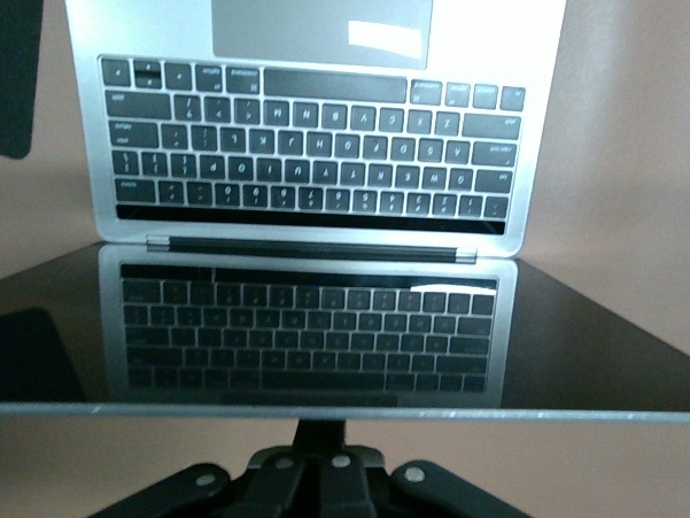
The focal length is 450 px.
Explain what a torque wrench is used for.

A torque wrench is used to tighten bolts or nuts to a specific turning force.

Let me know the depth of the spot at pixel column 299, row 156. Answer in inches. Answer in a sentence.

Looking through the camera, the spot at pixel column 299, row 156 is about 11.7 inches away.

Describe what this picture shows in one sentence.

An open laptop appears upside down on a plain tan surface, with its keyboard reflected in its glossy screen and a black gripper at the bottom edge.

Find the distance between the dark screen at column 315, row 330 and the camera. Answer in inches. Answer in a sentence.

Measured from the camera, the dark screen at column 315, row 330 is 7.3 inches away.

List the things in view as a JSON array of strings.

["laptop", "keyboard", "trackpad", "glossy screen", "black gripper", "dark rounded object at the left edge", "tan surface"]

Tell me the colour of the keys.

The keys are black.

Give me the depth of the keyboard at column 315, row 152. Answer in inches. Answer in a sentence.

Measured from the camera, the keyboard at column 315, row 152 is 11.7 inches away.

